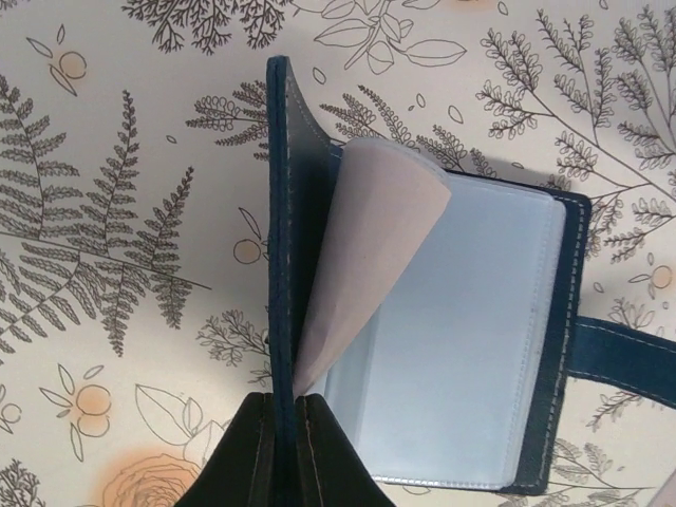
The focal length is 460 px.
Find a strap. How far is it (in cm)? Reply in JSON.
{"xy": [622, 353], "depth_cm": 15.0}
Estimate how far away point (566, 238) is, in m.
0.148
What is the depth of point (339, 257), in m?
0.092
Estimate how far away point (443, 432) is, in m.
0.145
